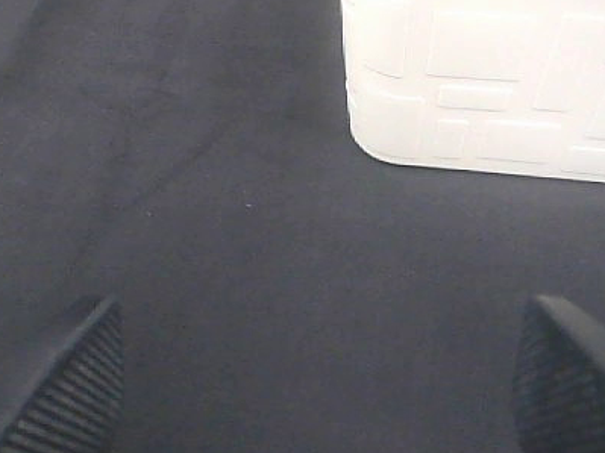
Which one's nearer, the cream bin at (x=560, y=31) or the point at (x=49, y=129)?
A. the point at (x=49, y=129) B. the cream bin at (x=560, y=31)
B
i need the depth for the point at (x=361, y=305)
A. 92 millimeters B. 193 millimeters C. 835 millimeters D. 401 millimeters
D
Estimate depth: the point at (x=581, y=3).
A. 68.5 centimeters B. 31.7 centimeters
B
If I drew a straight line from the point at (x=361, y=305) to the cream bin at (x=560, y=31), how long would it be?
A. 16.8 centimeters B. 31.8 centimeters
A
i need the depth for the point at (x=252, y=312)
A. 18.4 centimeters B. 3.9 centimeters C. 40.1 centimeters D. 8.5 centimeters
C
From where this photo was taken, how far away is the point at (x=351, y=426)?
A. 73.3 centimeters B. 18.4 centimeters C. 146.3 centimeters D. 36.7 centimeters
D
